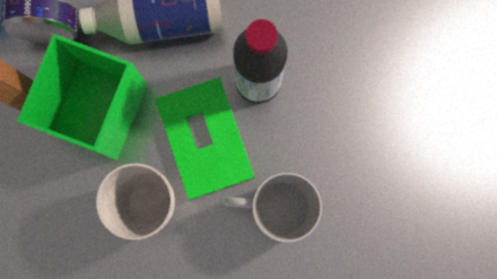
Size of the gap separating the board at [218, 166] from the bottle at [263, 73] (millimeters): 16
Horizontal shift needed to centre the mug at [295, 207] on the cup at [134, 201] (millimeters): 165
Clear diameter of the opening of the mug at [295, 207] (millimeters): 72
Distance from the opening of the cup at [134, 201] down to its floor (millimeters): 88
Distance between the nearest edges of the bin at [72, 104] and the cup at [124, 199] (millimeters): 28
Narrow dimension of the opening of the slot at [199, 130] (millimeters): 22
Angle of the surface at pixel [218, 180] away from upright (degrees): 90
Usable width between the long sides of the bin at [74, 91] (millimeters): 85
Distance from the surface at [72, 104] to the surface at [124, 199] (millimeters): 140
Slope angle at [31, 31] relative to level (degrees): 90
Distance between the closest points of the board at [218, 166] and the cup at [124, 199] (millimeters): 17
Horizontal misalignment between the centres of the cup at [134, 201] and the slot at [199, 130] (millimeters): 109
